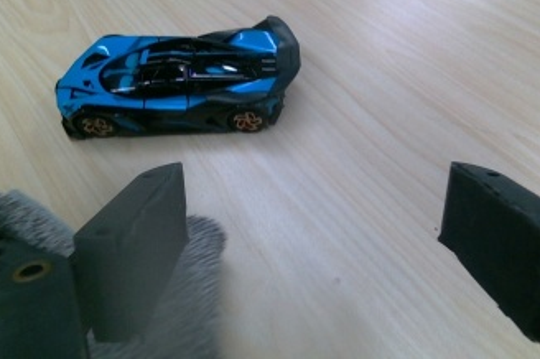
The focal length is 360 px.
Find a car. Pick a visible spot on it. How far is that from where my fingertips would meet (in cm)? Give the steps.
Where the fingertips would meet: at (312, 181), depth ≈ 11.2 cm
Car: at (147, 84), depth ≈ 20.1 cm
Ahead = object depth − fingertip depth = 20.1 − 11.2 = 8.9 cm
Right of the fingertips ≈ -8.6 cm
Down from the fingertips ≈ -4.9 cm
Straight-line distance = √(ahead² + right² + down²) = √(8.9² + (-8.6)² + (-4.9)²) = 13.3 cm
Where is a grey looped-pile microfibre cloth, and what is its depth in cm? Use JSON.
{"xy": [178, 338], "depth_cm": 14.5}
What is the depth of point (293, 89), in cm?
23.2
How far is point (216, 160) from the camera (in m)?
0.20
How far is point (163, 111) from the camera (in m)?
0.20
